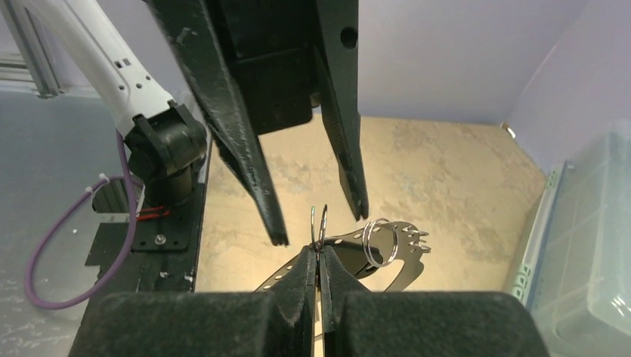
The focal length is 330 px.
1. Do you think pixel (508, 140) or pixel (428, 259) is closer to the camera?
Pixel (428, 259) is nearer.
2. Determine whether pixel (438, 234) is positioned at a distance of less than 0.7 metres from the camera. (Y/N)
Y.
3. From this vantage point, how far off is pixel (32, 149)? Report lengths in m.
The depth is 0.522 metres.
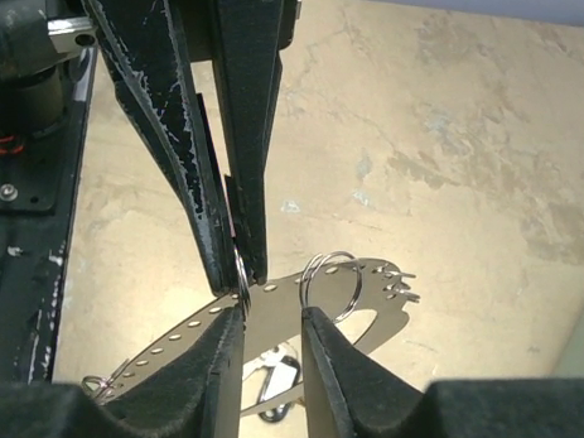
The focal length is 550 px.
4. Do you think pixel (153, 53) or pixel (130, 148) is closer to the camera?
Pixel (153, 53) is nearer.
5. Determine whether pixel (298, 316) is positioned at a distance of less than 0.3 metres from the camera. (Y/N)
Y.
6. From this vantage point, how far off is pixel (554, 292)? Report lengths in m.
The depth is 0.492 metres.
